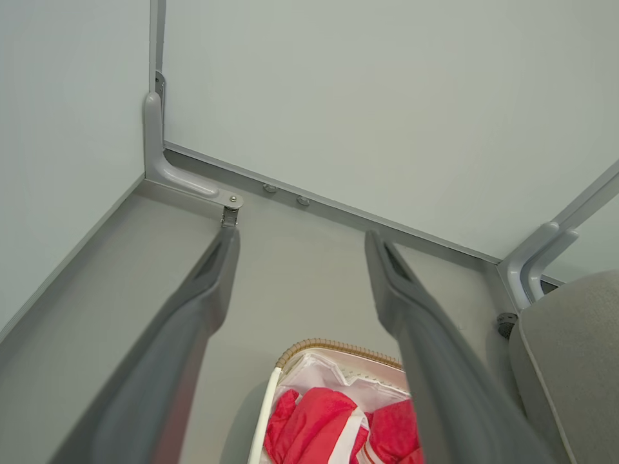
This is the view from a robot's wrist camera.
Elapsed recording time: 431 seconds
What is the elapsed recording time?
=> 431 seconds
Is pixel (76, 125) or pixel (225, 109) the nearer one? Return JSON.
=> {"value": "pixel (76, 125)"}
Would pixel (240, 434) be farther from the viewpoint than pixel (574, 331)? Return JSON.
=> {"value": false}
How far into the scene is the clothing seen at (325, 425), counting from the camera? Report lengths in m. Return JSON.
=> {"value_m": 0.386}
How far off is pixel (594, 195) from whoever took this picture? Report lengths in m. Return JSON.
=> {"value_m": 0.722}
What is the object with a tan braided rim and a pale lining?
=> It is a basket or bin with a fabric lining.
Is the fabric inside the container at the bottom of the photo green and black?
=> No, the fabric inside the container is red and white.
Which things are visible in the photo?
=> Gripper fingers, a lined basket, fabric, white panels, metal brackets, a grey padded object
